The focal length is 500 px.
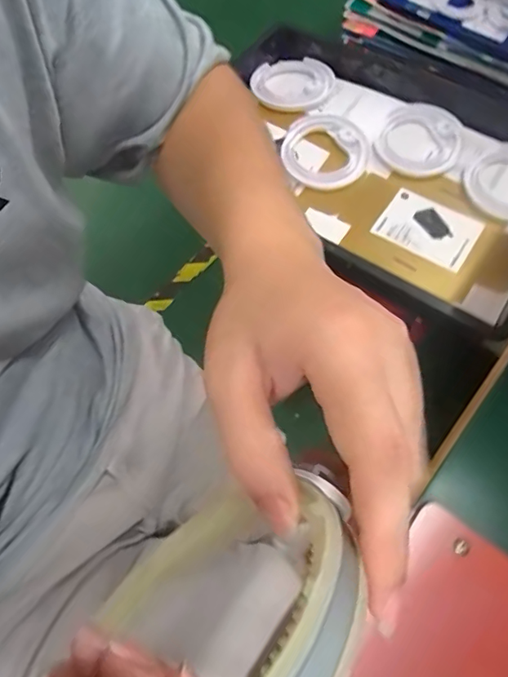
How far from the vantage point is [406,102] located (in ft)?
2.634

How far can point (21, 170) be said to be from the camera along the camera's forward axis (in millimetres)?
268

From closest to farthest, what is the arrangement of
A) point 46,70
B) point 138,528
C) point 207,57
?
point 46,70
point 207,57
point 138,528

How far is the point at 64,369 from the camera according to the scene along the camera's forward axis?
1.367 feet

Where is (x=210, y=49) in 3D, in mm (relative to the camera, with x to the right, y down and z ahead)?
(-31, -203, 353)

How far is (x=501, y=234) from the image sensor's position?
2.306 ft

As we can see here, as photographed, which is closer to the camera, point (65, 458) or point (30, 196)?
point (30, 196)

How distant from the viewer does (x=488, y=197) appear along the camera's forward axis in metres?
0.717

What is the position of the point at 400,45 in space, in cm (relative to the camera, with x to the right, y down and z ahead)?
(38.2, -76.5, 131.3)

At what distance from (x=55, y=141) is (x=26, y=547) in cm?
30.4

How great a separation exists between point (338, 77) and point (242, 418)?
82.1 cm

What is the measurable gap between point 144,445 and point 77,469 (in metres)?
0.061

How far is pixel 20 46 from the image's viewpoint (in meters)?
0.236

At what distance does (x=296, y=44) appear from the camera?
0.854 m

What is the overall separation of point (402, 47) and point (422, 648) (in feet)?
4.717

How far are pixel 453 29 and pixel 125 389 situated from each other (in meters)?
1.293

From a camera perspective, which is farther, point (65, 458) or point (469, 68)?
point (469, 68)

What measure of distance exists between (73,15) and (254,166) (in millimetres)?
117

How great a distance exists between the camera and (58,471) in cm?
40.0

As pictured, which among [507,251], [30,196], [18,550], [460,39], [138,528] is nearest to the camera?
[30,196]

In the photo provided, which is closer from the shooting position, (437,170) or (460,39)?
(437,170)

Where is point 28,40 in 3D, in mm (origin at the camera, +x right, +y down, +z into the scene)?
(-107, -141, 238)

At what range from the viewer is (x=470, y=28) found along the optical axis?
49.41 inches
